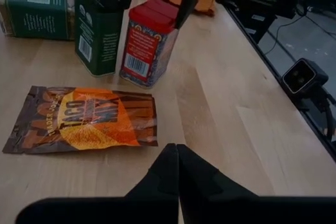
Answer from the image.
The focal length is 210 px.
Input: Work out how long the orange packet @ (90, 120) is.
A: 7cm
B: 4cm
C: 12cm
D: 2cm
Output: C
